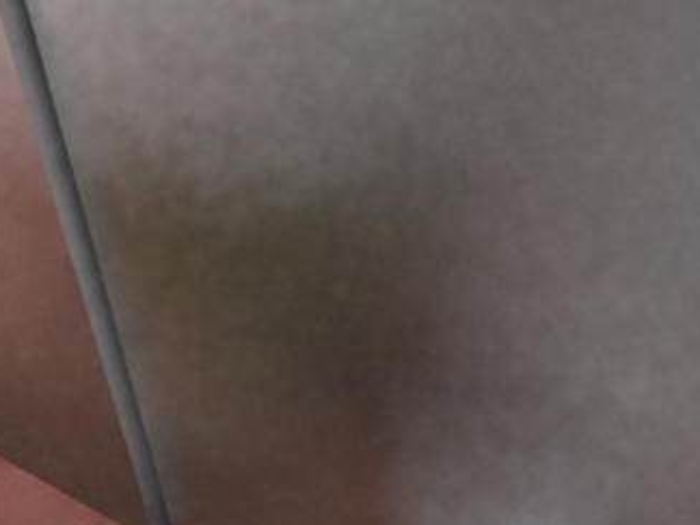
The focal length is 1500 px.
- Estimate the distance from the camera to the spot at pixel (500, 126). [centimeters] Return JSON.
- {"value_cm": 30.6}
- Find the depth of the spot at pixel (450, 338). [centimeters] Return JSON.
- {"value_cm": 35.9}
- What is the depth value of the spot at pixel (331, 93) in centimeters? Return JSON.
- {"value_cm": 32.4}
